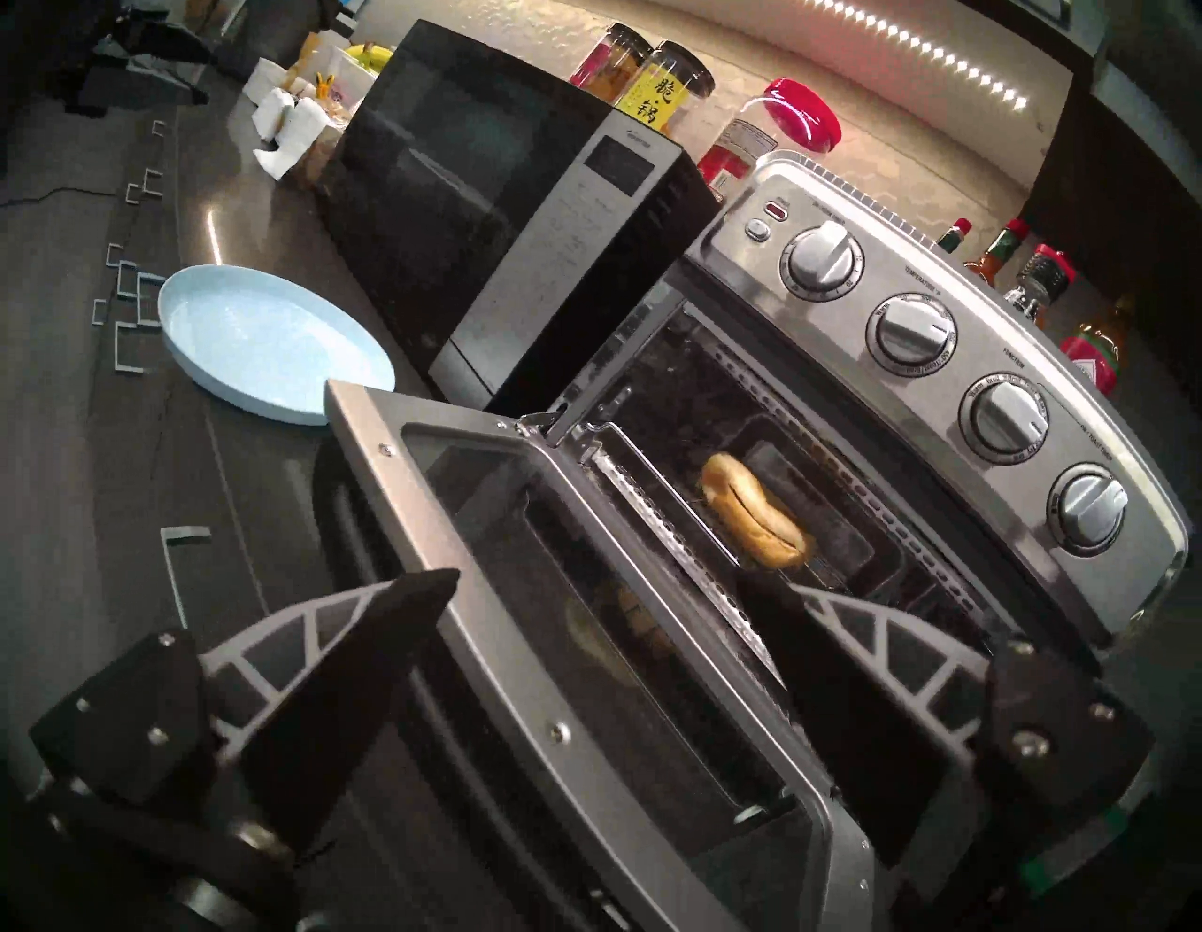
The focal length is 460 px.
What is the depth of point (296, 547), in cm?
23.1
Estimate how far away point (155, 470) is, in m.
0.200
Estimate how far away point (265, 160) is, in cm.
60.1
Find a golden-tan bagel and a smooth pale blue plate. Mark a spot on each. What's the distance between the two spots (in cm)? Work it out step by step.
Golden-tan bagel: pixel (766, 532), depth ≈ 31.7 cm
Smooth pale blue plate: pixel (252, 337), depth ≈ 31.7 cm
Offset in the image plane ≈ 40.8 cm
Depth offset = 31.7 - 31.7 = 0.0 cm
Distance = √(offset in the image plane² + depth offset²) = √(40.8² + 0.0²) = 40.8 cm
